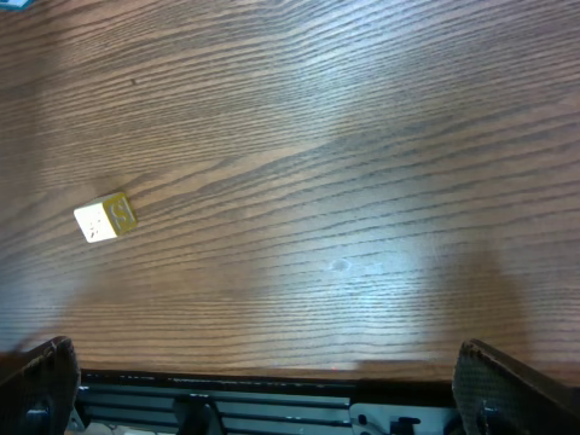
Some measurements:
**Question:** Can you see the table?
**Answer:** yes

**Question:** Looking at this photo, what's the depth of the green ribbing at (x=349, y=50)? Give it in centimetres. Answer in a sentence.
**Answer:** I can't tell, because I don't see any green ribbing.

